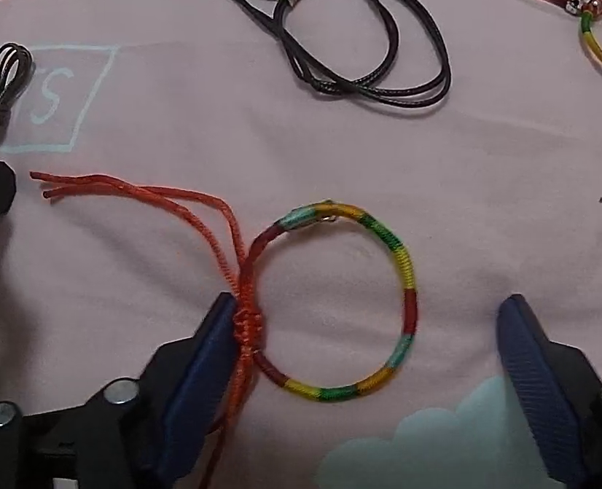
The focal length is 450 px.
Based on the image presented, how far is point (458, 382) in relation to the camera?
0.10 m

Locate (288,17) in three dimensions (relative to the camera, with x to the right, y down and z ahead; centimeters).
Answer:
(-0.6, -7.8, 14.0)

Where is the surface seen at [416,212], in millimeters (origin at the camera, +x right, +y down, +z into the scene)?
(29, -8, 112)

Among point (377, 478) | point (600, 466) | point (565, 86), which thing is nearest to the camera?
point (600, 466)

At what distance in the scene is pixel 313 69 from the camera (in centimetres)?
13.0

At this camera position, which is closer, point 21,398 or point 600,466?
point 600,466

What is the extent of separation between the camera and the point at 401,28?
131 millimetres

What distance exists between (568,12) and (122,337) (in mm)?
183

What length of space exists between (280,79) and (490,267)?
0.272 feet

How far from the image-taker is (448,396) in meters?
0.10

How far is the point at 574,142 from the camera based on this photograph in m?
0.11

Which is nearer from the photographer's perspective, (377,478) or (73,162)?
(377,478)

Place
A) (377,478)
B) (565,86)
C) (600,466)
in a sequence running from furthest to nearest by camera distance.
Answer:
(565,86), (377,478), (600,466)

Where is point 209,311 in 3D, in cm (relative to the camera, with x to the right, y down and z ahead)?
(-2.2, 1.6, 10.7)

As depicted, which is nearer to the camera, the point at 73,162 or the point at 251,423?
the point at 251,423

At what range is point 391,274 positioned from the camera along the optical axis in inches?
4.28

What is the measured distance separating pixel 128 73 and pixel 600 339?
0.551 ft

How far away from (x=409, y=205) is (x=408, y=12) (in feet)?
0.24

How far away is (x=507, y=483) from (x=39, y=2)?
258 mm

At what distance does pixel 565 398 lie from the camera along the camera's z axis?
71 millimetres

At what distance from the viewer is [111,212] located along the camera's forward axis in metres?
0.12

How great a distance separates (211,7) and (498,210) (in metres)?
0.12

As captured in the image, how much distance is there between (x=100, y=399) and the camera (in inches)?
3.13
